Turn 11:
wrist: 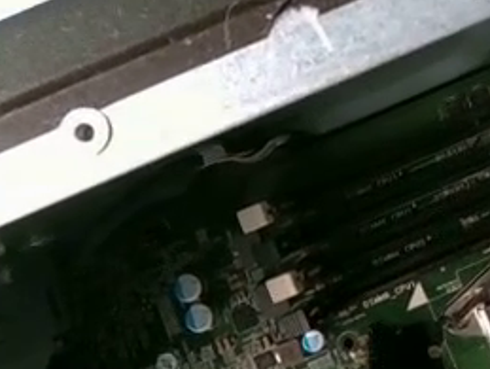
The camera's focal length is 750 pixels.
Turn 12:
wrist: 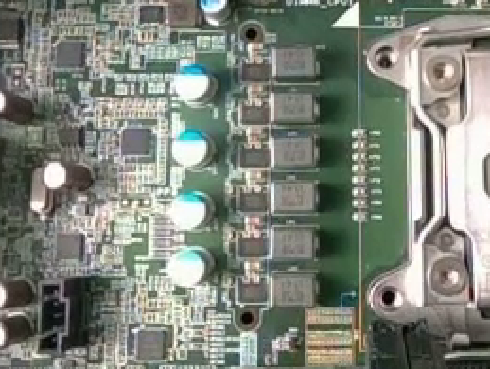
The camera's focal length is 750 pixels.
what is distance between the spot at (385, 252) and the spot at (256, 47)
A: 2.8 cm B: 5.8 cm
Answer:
B
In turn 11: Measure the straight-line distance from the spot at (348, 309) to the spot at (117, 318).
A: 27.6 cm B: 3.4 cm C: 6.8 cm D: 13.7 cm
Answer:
C
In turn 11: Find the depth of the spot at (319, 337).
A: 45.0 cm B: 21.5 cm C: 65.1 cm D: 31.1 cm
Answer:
B
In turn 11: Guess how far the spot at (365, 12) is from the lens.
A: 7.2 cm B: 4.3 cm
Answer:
A
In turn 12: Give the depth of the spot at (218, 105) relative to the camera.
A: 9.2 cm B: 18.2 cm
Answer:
B
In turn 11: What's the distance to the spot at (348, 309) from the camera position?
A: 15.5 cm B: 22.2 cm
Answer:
B
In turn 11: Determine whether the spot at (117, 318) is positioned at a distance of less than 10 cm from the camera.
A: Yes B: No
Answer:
B
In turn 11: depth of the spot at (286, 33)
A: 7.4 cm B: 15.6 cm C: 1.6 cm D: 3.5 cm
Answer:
A
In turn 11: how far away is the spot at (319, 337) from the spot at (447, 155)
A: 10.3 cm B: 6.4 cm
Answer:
B
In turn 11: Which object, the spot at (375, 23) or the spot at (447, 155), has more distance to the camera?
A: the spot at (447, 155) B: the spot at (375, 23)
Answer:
A
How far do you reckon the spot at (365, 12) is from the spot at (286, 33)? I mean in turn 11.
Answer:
0.8 cm.
